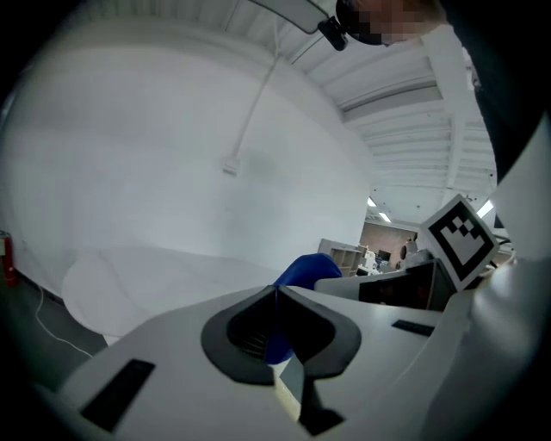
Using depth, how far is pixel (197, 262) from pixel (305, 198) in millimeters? 947 mm
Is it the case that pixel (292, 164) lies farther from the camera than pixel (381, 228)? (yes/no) no
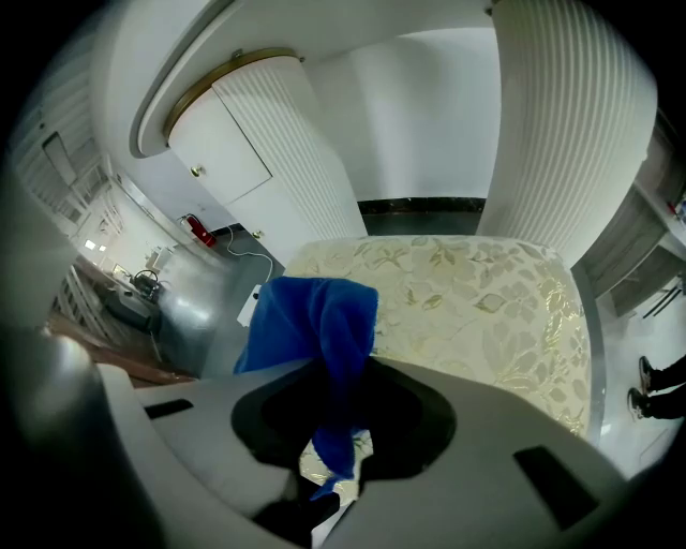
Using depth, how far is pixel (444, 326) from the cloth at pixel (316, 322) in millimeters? 90 mm
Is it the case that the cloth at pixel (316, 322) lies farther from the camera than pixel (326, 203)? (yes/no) no
